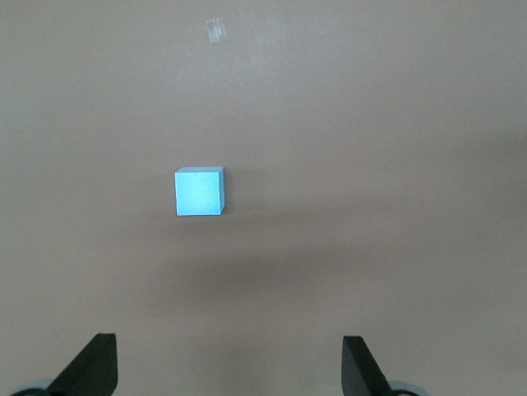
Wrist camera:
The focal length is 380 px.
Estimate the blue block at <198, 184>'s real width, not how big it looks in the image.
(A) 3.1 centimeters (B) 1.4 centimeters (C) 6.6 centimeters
(C) 6.6 centimeters
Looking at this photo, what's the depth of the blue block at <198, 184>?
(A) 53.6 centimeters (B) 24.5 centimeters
(A) 53.6 centimeters
